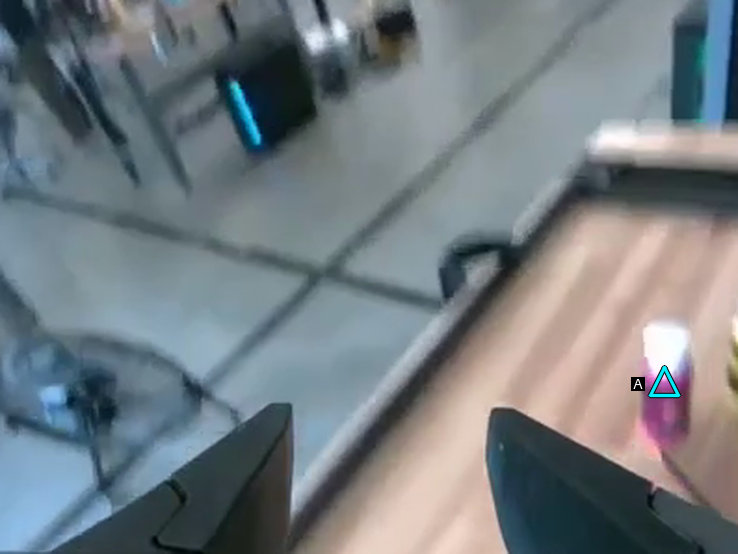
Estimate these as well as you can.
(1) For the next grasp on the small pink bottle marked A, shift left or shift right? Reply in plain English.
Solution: To grasp the small pink bottle marked A, the jaws have to slide right.
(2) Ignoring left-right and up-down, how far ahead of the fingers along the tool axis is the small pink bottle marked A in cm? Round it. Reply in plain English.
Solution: The forward distance from the fingertips along the gripper's pointing direction to the small pink bottle marked A is 29 cm.
